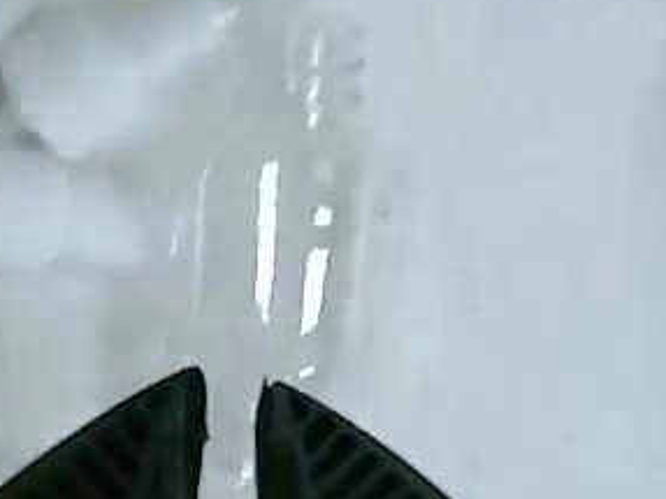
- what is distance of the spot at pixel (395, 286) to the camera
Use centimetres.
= 21.3
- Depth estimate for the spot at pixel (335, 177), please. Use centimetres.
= 20.4
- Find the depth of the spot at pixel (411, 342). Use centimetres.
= 21.8
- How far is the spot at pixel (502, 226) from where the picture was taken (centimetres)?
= 20.8
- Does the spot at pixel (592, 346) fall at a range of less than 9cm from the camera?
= no
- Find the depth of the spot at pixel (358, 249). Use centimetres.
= 21.0
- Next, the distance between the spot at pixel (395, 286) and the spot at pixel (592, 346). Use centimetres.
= 4.3
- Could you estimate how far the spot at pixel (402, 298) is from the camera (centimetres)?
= 21.4
